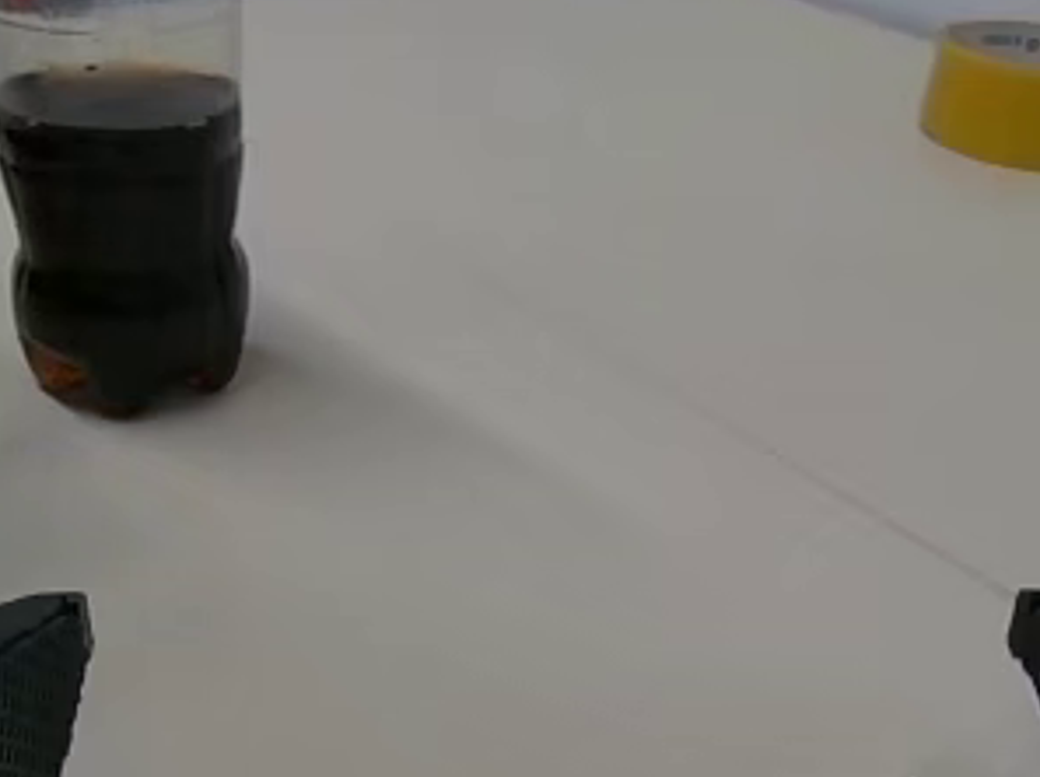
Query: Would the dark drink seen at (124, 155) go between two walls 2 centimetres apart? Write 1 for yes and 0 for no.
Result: 0
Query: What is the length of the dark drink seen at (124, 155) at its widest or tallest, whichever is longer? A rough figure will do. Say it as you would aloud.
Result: Eight centimetres
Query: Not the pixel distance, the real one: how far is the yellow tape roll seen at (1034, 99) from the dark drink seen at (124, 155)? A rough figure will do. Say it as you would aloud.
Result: Forty centimetres
